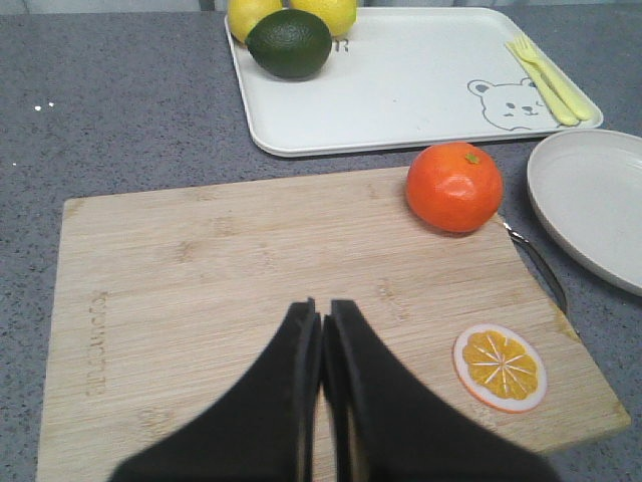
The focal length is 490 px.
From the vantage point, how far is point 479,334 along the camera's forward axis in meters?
0.327

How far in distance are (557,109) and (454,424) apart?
0.537 metres

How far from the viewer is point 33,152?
1.344 ft

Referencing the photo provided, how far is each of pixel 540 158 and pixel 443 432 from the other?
17.32 inches

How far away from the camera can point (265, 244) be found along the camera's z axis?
1.174 feet

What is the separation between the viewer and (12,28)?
526 millimetres

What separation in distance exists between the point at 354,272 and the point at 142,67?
0.323 m

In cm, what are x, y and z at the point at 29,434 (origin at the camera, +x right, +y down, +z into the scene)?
(-16.0, 11.8, 27.1)

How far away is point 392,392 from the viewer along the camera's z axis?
77 mm

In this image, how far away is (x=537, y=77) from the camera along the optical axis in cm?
57.3

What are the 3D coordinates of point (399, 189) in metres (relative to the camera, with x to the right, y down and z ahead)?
(0.066, -0.025, 0.415)

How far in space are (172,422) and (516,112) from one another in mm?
448

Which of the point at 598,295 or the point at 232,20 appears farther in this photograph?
the point at 232,20

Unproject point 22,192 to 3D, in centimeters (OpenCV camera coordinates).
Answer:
(-22.9, -2.0, 38.0)

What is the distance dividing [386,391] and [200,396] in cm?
23.0

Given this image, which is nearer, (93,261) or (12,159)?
(93,261)

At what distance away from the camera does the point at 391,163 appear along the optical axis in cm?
45.7

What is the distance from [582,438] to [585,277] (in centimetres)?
14.0

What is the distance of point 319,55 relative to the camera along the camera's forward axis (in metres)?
0.492

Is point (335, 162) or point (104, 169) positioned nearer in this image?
point (104, 169)

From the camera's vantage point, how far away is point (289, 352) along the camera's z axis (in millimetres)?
94

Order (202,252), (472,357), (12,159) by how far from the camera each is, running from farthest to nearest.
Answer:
(12,159)
(202,252)
(472,357)

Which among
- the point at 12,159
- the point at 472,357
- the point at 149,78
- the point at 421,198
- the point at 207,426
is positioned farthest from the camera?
the point at 149,78
